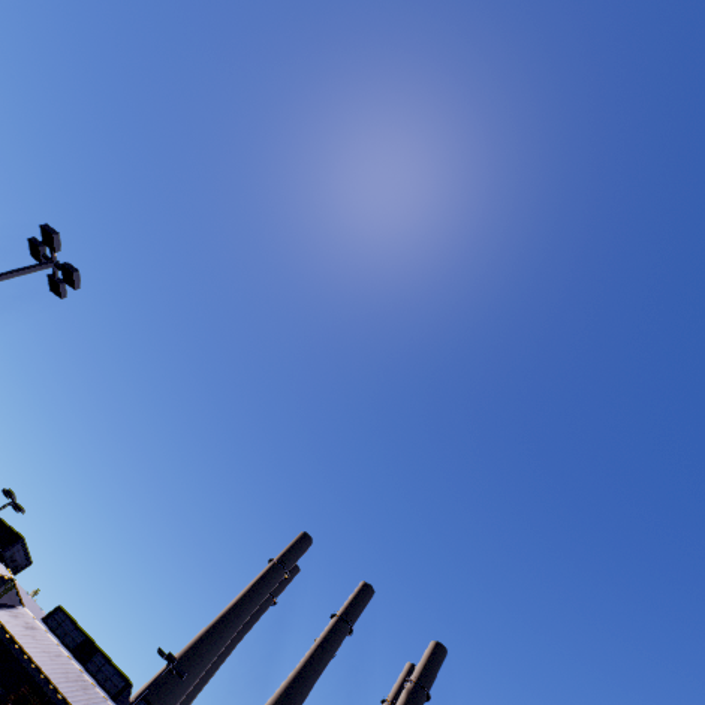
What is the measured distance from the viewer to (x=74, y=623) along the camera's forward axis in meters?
42.2

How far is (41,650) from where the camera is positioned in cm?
3456

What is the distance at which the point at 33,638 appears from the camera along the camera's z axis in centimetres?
3539

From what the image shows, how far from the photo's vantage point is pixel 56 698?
115 ft

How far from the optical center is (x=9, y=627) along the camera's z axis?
33702 millimetres

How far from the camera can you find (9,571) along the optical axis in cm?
3648

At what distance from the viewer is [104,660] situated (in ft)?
134

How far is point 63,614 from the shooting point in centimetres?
4258
